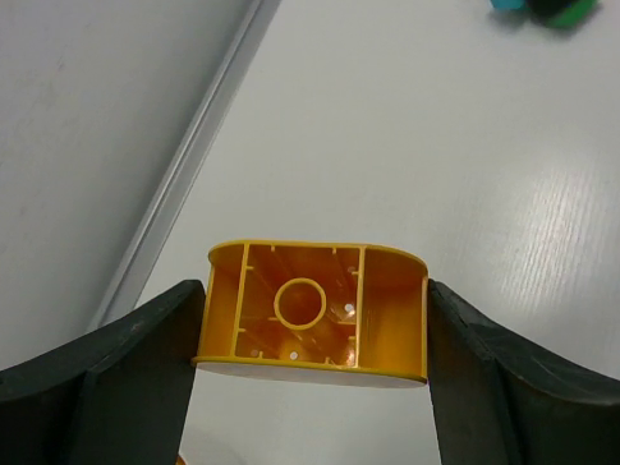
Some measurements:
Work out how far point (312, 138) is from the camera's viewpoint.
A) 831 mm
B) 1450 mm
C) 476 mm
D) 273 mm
C

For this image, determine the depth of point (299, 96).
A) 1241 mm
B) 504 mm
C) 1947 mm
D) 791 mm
B

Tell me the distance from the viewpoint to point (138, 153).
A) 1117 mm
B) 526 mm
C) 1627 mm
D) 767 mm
B

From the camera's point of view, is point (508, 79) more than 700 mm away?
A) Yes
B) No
B

